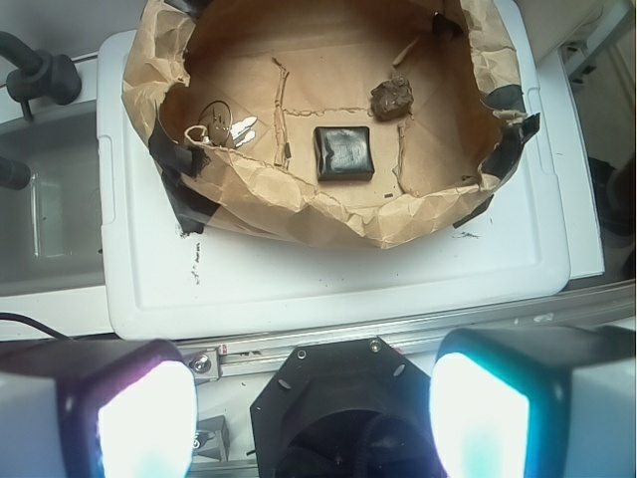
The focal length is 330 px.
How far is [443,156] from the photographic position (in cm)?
28.9

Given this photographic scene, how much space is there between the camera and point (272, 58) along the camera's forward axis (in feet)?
0.993

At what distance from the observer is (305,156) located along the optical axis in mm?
296

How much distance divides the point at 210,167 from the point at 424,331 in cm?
22.0

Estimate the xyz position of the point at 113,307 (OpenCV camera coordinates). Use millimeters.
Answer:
(-170, 57, 289)

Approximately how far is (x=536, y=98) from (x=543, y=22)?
6.6 centimetres

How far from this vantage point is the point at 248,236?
0.958ft

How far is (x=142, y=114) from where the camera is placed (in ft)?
0.627

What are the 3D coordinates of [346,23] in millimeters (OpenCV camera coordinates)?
(41, -206, 296)

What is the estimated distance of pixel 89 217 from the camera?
0.301 metres

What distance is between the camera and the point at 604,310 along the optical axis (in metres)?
0.279

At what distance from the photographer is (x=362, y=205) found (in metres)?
0.292

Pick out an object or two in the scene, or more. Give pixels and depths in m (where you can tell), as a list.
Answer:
- brown lumpy rock (393, 98): 0.272 m
- small shiny black box (343, 153): 0.280 m
- white tabletop (328, 274): 0.288 m
- brown paper bowl (300, 213)

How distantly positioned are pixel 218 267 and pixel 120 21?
10.31 inches

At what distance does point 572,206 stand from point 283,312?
0.282m
